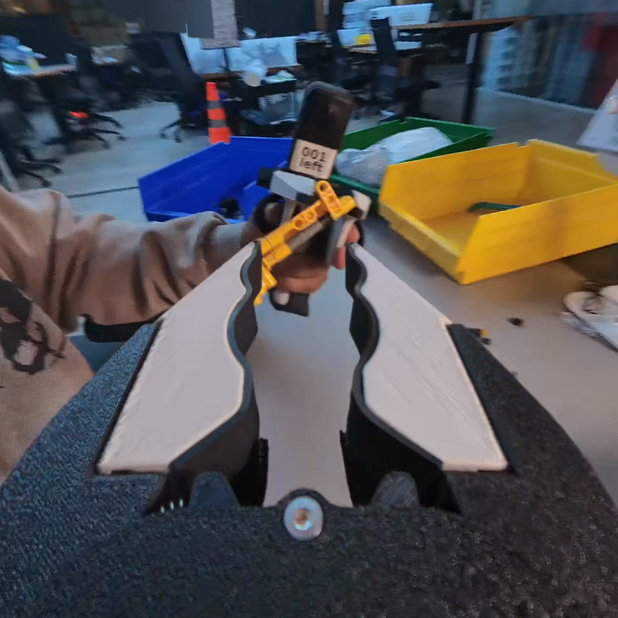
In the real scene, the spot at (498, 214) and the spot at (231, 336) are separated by 0.401 m, point to point.
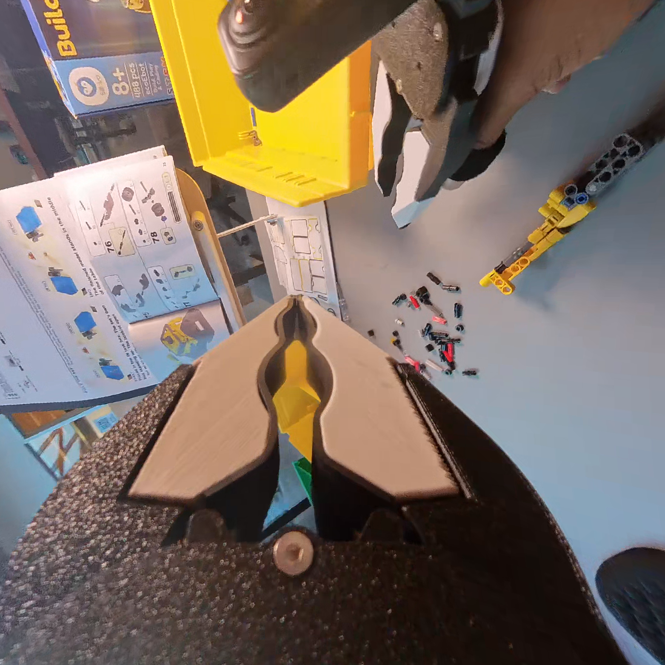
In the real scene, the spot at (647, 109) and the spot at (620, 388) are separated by 0.184 m, point to point.
